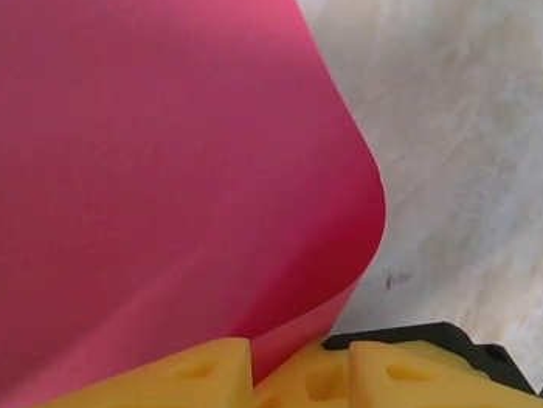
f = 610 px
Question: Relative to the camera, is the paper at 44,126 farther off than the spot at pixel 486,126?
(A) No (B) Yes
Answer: A

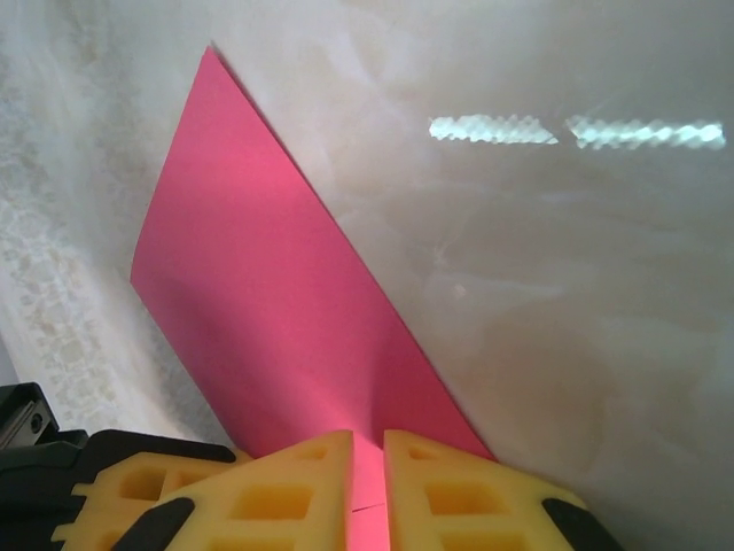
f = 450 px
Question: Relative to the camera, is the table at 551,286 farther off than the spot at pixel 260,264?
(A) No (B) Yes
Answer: A

